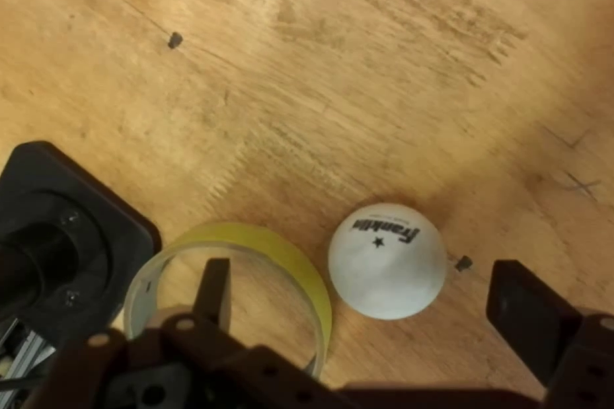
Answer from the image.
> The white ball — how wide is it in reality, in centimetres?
3.8 centimetres or so.
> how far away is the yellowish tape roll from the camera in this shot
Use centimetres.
Maybe 18.6 centimetres.
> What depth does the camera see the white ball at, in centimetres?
Roughly 15.2 centimetres.
